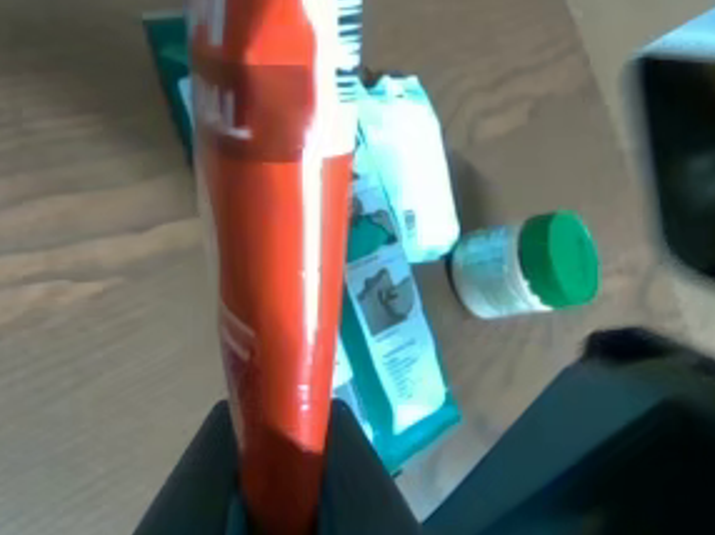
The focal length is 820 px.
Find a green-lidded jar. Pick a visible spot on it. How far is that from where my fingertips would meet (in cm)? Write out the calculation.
Where the fingertips would meet: pixel (260, 444), depth: about 9.5 cm
Green-lidded jar: pixel (526, 268), depth: about 55.1 cm
Ahead = object depth - fingertip depth = 55.1 - 9.5 = 45.6 cm
Right of the fingertips: about 17.6 cm
Down from the fingertips: about 4.2 cm
Distance = sqrt(ahead^2 + right^2 + down^2) = sqrt(45.6^2 + 17.6^2 + 4.2^2) = 49.1 cm
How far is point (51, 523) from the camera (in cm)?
35.4
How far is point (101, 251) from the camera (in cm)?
40.9
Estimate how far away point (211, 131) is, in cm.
6.0
